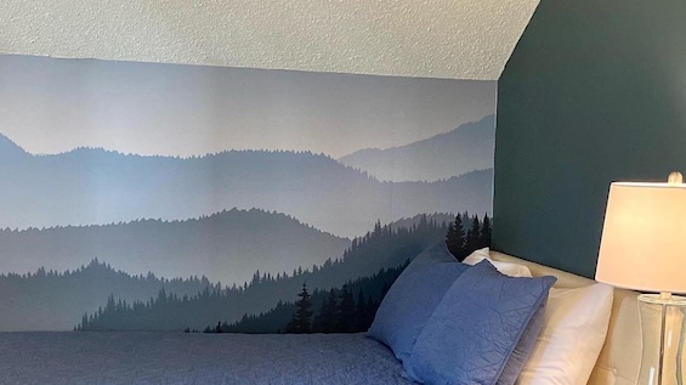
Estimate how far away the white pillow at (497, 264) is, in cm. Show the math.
Edges: (467, 256), (532, 275)
Actual span ≈ 21.4 cm
Span in pixels = √((532 - 467)² + (275 - 256)²) = 68 px
Focal length ≈ 930 px
Distance = focal length · actual span / span in pixels = 930 · 21.4 / 68 = 292.7 cm
